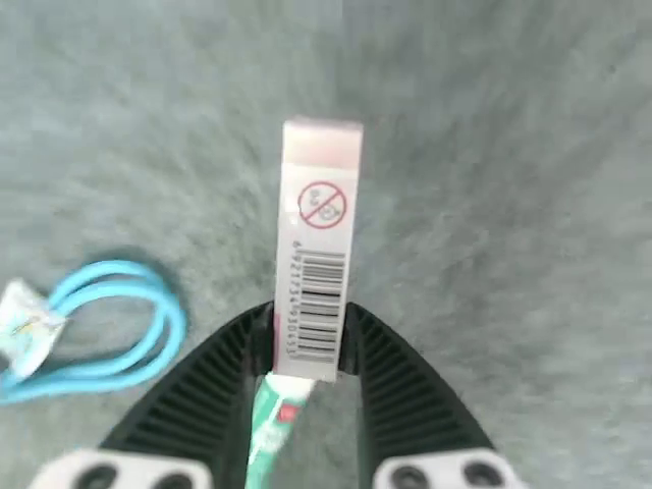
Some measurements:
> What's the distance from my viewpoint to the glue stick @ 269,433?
181 millimeters
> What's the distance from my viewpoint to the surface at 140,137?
172 millimeters
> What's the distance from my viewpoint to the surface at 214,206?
178 millimeters
